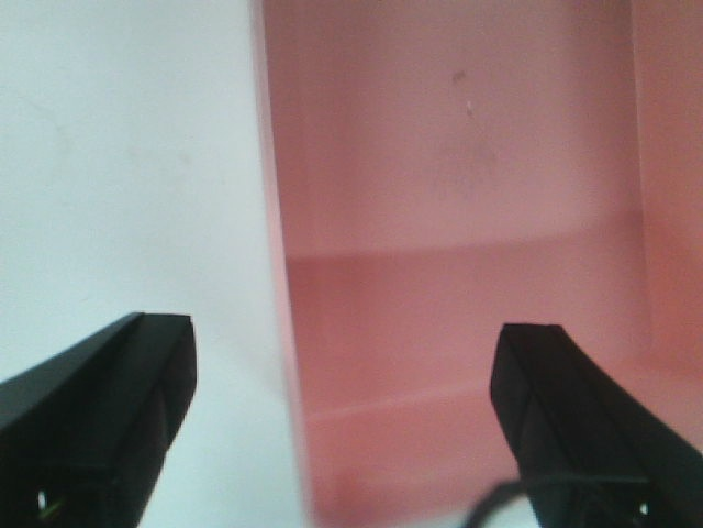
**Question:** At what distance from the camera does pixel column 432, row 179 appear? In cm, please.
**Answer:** 28.9 centimetres

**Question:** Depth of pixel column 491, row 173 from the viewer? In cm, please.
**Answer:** 29.6 centimetres

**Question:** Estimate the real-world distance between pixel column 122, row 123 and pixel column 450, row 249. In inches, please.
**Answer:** 6.9 inches

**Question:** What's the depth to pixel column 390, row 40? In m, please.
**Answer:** 0.273 metres

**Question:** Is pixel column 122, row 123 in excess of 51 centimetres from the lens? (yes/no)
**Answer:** No

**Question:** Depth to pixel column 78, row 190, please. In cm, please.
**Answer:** 25.8 centimetres

